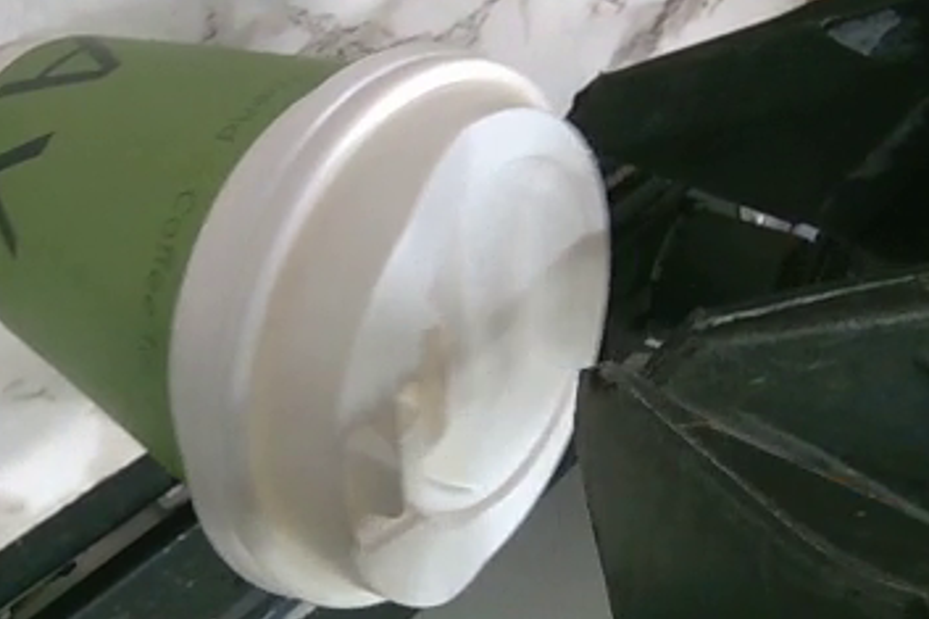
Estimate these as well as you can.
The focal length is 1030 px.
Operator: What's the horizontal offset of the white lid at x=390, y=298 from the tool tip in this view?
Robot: right: 1.5 centimetres
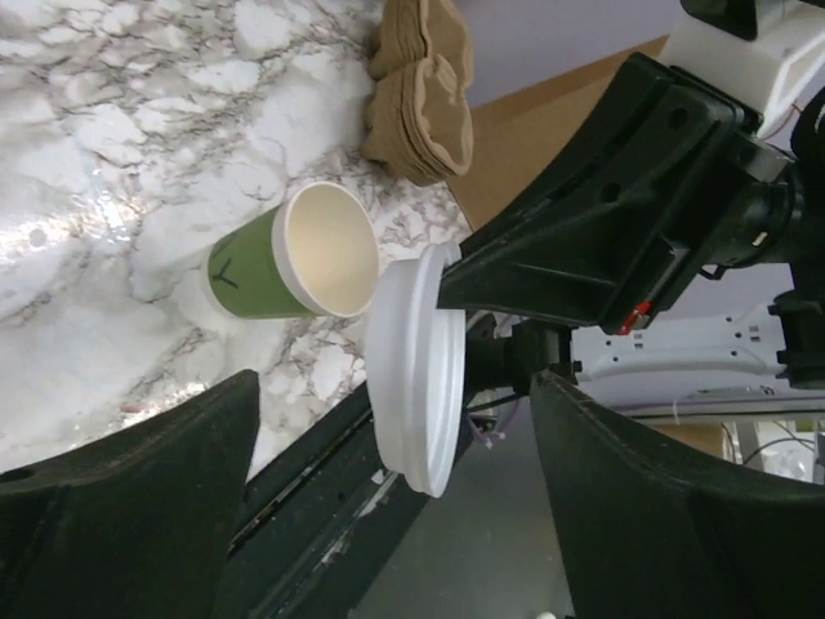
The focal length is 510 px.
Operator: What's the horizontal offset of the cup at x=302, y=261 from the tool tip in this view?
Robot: left: 6.5 centimetres
